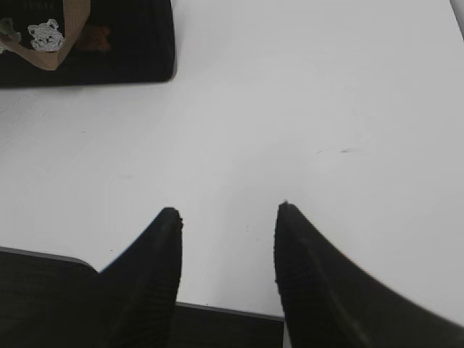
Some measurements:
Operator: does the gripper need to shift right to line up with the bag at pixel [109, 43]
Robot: no
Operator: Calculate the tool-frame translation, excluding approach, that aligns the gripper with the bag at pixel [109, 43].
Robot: 12.7 cm left / 2.8 cm up
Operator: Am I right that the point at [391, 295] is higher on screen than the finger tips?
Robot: no
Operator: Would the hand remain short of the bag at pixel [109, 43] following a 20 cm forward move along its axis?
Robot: yes
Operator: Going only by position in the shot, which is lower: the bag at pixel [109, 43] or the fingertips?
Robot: the fingertips
